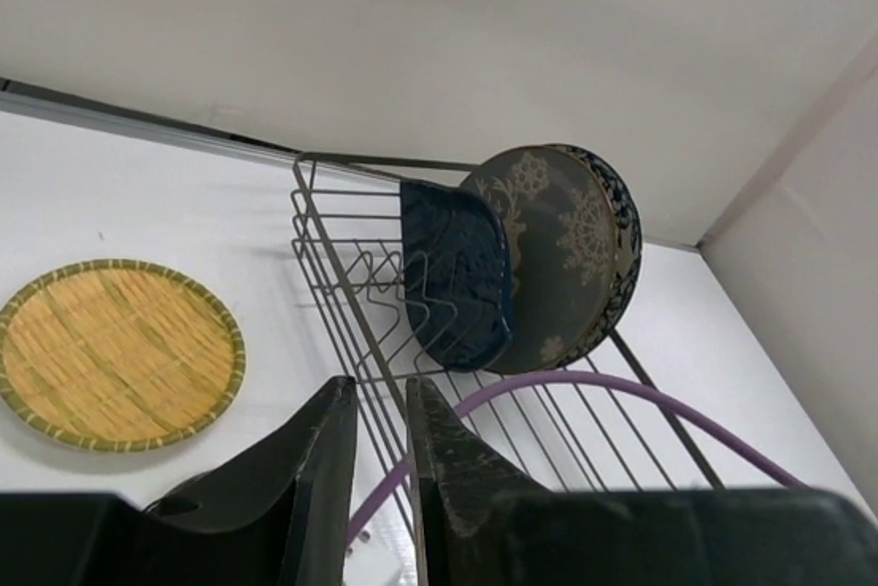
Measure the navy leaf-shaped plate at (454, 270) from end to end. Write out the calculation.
True size ≈ 16.4 cm
Edge pixels: (454, 187), (461, 370)
Apparent size = √((461 - 454)² + (370 - 187)²) = 183 px
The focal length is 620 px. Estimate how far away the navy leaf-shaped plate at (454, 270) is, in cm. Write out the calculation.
Depth = focal length × true size / apparent size = 620 × 16.4 / 183 = 55.6 cm
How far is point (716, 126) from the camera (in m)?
0.864
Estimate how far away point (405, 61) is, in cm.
69.5
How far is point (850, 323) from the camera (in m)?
0.824
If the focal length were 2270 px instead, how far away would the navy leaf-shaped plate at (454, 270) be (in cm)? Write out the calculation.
Depth = focal length × true size / apparent size = 2270 × 16.4 / 183 = 203.4 cm
